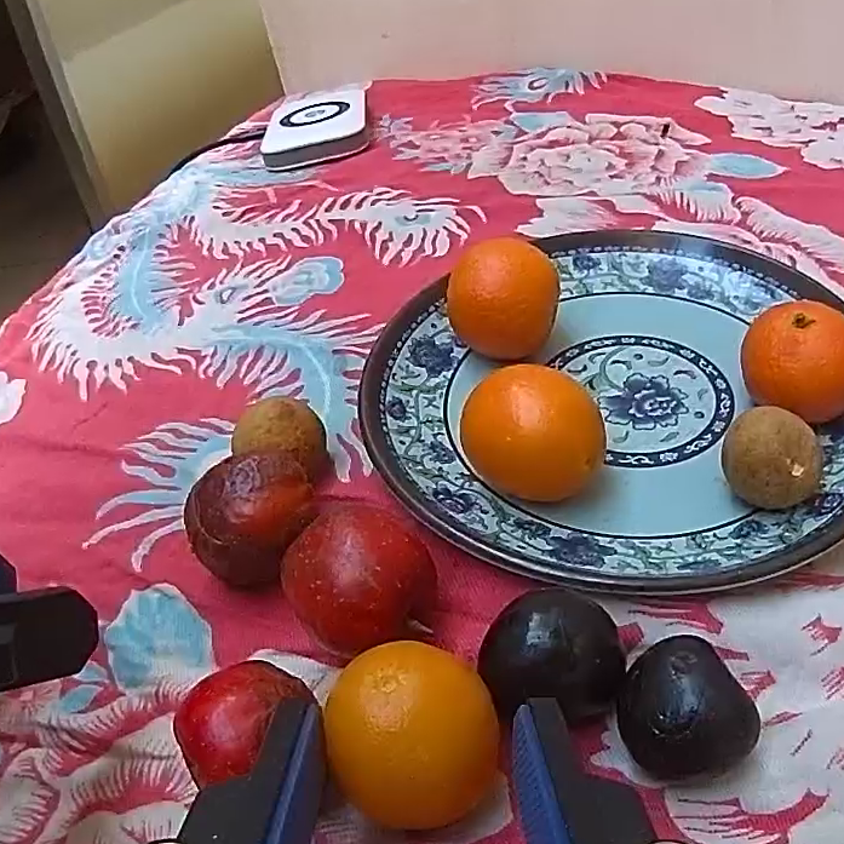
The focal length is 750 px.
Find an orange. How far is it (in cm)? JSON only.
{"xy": [409, 718], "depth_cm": 11.8}
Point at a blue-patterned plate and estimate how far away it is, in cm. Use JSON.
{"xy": [659, 308], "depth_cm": 22.4}
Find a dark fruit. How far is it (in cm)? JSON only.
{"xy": [685, 718], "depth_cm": 12.1}
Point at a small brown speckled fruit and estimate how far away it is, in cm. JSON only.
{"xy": [773, 466], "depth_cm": 15.2}
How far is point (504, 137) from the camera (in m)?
0.354
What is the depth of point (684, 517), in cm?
16.9
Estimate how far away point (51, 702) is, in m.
0.166
